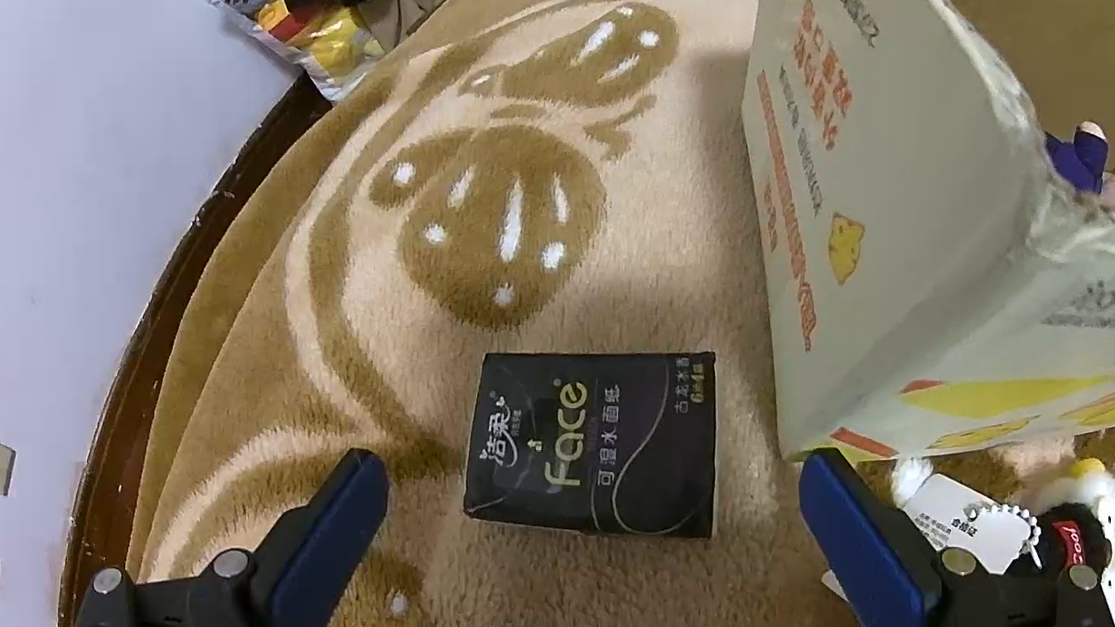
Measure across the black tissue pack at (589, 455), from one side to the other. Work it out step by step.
Actual size: about 4.6 cm
Edges: (588, 534), (591, 354)
Apparent size = sqrt((591 - 588)^2 + (534 - 354)^2) = 180 px
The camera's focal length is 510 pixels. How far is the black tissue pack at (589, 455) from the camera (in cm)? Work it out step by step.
Depth = focal length * actual size / apparent size = 510 * 4.6 / 180 = 13.0 cm
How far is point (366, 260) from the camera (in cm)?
19.5
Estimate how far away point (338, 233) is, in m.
0.21
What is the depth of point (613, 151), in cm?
20.3
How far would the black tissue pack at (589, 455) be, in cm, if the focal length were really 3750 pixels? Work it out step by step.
Depth = focal length * actual size / apparent size = 3750 * 4.6 / 180 = 95.8 cm
